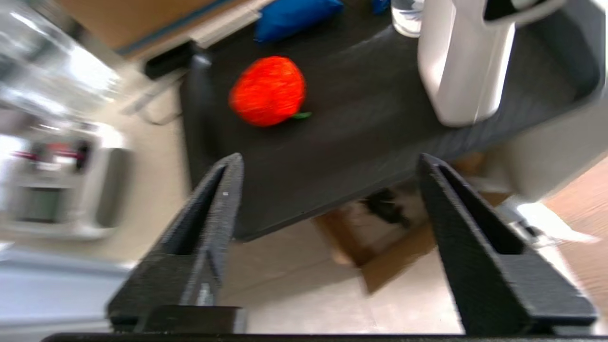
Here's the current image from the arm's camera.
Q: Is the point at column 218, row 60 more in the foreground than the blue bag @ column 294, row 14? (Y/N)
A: N
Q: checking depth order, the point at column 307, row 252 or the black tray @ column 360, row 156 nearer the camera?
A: The black tray @ column 360, row 156
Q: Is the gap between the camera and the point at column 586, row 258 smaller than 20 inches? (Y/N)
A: N
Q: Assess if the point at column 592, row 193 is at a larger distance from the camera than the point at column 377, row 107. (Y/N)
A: Y
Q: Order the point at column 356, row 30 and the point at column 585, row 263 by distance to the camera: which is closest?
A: The point at column 356, row 30
